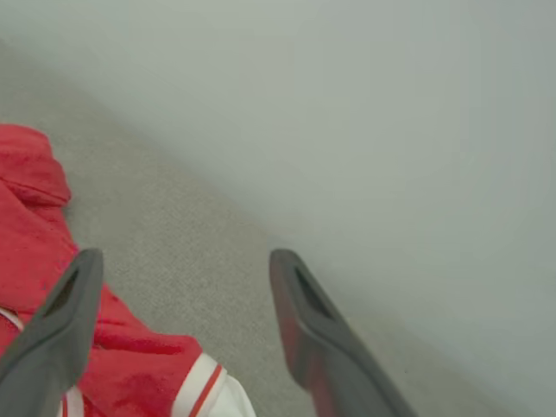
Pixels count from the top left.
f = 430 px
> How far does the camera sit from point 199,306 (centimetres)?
32.9 cm
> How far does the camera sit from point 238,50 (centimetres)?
56.6 cm
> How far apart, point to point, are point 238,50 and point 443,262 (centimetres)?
36.9 cm
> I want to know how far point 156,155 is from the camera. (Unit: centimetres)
47.4 cm
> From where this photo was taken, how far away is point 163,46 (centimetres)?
60.8 cm
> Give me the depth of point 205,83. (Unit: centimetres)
60.3 cm
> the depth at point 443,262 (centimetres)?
56.1 cm
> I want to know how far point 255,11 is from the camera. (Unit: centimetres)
53.8 cm
